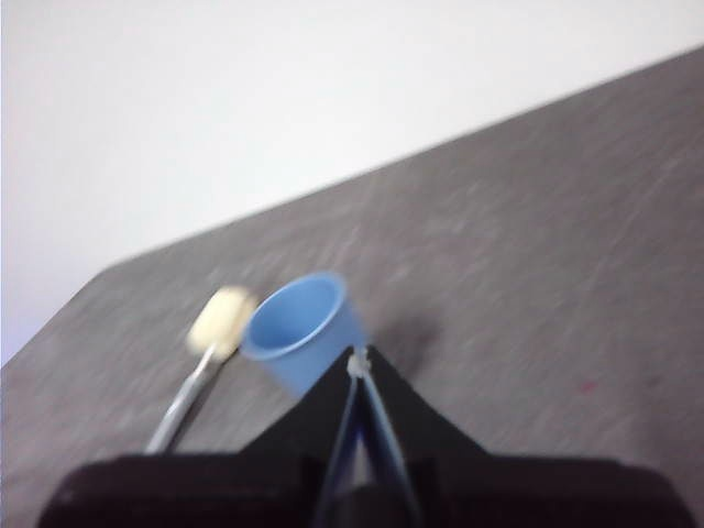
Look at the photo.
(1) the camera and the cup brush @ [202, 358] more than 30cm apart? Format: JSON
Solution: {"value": true}
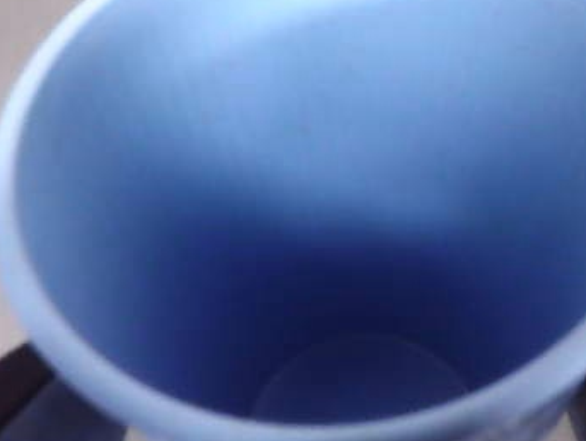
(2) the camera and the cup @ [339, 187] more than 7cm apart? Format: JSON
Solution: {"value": true}
